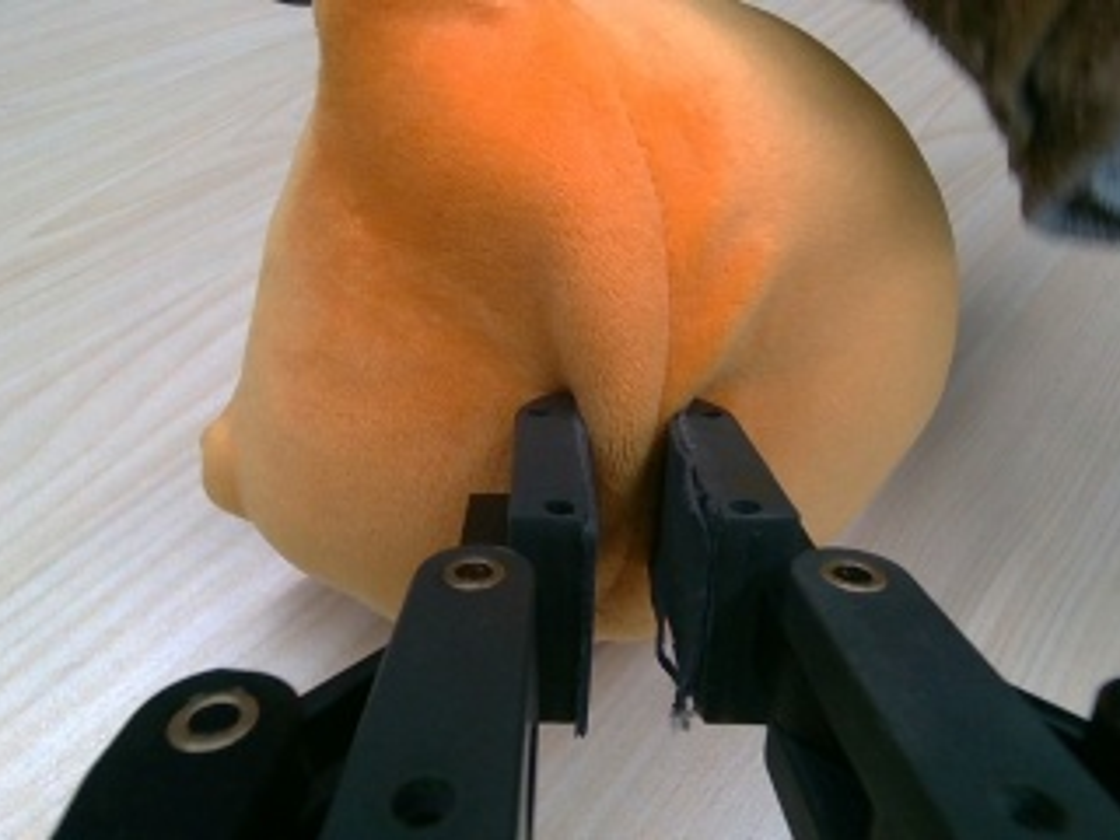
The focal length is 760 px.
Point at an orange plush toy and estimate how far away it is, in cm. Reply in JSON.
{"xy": [610, 211], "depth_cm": 8.9}
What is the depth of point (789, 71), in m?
0.10
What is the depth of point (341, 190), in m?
0.09
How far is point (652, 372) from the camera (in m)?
0.10
